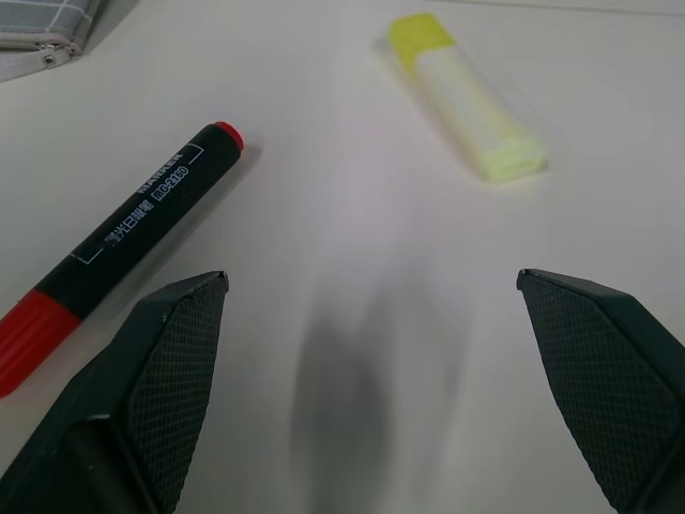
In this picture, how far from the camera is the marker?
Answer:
150 millimeters
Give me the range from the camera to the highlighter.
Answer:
191 millimeters
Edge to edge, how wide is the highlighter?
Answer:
27 millimeters
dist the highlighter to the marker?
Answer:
159 millimeters
